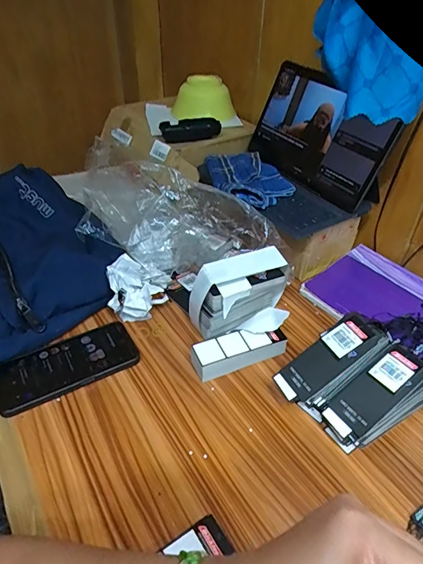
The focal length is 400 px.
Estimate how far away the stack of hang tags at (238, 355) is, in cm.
52.4
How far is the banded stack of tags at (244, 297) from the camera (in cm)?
55.9
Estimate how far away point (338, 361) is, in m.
0.46
